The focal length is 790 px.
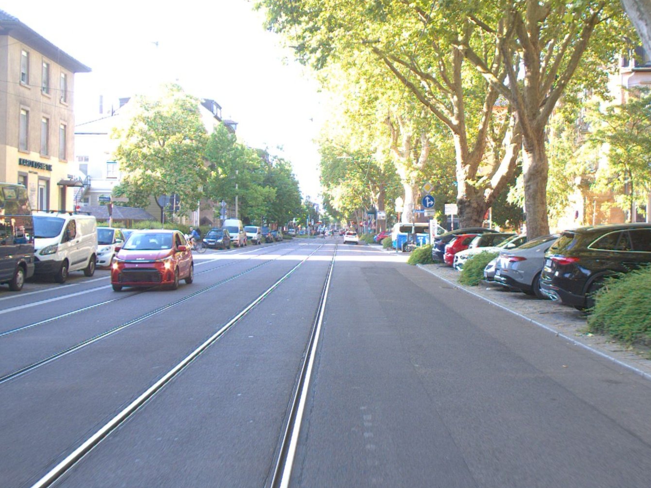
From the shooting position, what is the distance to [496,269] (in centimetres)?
1920

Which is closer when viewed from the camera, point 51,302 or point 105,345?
point 105,345

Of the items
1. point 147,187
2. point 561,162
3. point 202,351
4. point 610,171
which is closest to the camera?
point 202,351

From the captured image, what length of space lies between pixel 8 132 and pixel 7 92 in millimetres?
1697

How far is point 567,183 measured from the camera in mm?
53194

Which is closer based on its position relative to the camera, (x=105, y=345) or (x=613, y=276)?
(x=105, y=345)

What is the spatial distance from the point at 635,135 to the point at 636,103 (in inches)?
192

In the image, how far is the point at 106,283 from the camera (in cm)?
2391

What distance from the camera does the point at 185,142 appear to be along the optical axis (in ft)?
260

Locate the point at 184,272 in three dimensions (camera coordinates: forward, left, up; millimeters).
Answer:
(21112, 3741, -725)

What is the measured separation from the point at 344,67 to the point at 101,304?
2300 centimetres

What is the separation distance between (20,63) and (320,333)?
2985cm

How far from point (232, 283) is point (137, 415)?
15.9 metres

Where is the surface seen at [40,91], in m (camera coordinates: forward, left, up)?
(39.29, 14.05, 7.18)

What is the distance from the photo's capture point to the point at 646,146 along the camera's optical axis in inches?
1766

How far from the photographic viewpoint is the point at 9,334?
11.9 m

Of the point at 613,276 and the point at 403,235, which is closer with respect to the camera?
the point at 613,276

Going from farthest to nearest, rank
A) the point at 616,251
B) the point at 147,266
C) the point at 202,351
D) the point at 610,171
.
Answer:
the point at 610,171
the point at 147,266
the point at 616,251
the point at 202,351

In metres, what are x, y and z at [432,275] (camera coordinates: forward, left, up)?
(28.94, -3.96, -1.11)

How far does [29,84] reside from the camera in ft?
125

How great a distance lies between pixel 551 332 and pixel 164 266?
1058 centimetres

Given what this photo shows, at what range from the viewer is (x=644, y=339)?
1046 cm

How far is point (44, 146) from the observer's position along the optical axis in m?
40.3
